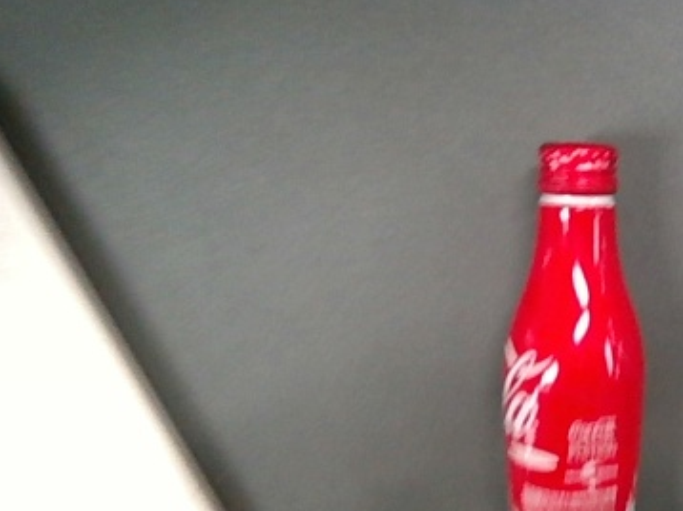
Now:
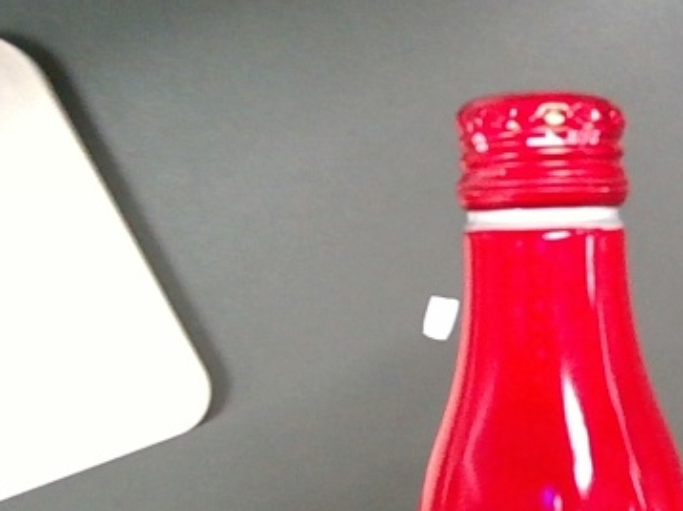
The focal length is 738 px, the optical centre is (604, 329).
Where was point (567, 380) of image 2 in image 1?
moved
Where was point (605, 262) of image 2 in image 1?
moved
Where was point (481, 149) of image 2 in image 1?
moved
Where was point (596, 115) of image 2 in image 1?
moved
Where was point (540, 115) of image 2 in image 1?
moved
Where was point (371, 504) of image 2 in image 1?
out of view
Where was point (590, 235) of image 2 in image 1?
moved
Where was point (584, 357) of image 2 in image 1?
moved
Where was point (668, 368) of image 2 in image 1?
out of view
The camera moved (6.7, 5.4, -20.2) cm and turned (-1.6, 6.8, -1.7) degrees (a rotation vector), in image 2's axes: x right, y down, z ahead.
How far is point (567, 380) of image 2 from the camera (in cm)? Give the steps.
In image 1: it moved, so can't triangulate
Estimated depth ≈ 11.4 cm
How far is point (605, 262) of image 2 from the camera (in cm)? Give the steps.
In image 1: it moved, so can't triangulate
Estimated depth ≈ 11.9 cm
